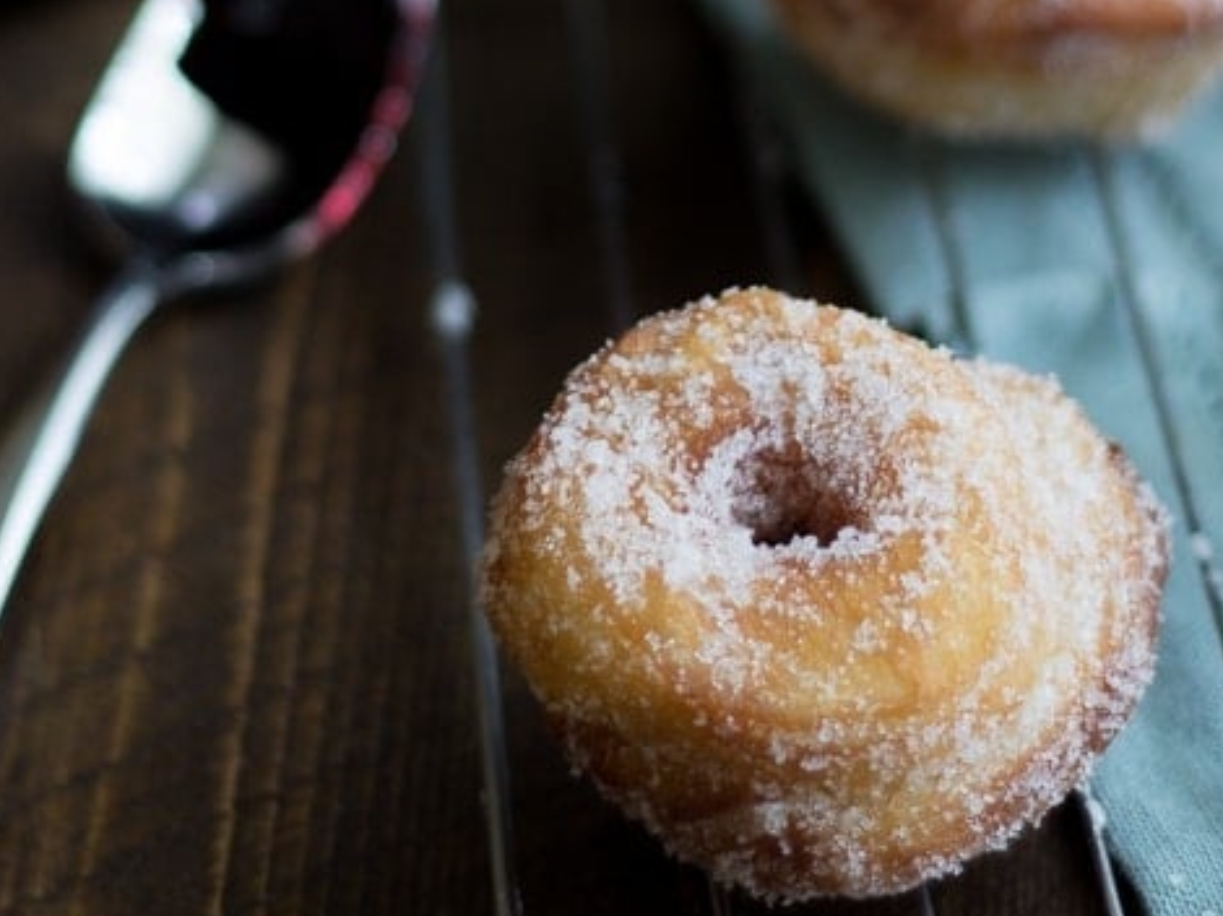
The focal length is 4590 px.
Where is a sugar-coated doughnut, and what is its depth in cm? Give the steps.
Pixel: (826, 589)
Endpoints: (498, 503), (1148, 677)
Size in pixels = √((1148 - 498)² + (677 - 503)²) = 673 px
Physical size ≈ 6.8 cm
Depth = focal length × physical size / size in pixels = 4590 × 6.8 / 673 = 46.4 cm
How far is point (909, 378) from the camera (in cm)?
48.0
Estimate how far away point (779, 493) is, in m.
0.478
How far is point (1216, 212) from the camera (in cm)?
55.3
